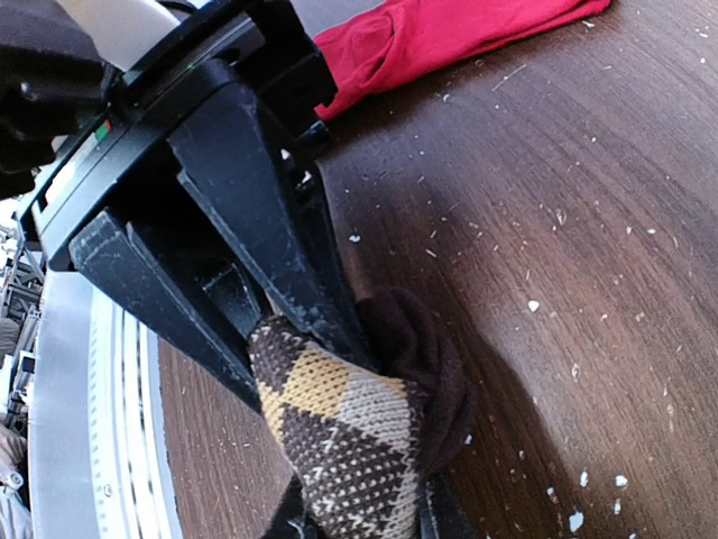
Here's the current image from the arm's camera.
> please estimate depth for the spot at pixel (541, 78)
In this image, the depth of the spot at pixel (541, 78) is roughly 0.120m.
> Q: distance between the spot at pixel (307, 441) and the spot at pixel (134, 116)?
The distance of the spot at pixel (307, 441) from the spot at pixel (134, 116) is about 0.083m.
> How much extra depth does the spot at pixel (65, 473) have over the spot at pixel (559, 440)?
The additional distance from the camera to the spot at pixel (65, 473), beyond the spot at pixel (559, 440), is 0.185m.
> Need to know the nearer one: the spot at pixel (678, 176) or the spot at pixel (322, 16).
Of the spot at pixel (322, 16) and the spot at pixel (678, 176), the one nearer the lens is the spot at pixel (678, 176).
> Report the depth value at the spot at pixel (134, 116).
The estimated depth of the spot at pixel (134, 116) from the camera is 0.075m.
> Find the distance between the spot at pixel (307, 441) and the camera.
The estimated depth of the spot at pixel (307, 441) from the camera is 0.069m.
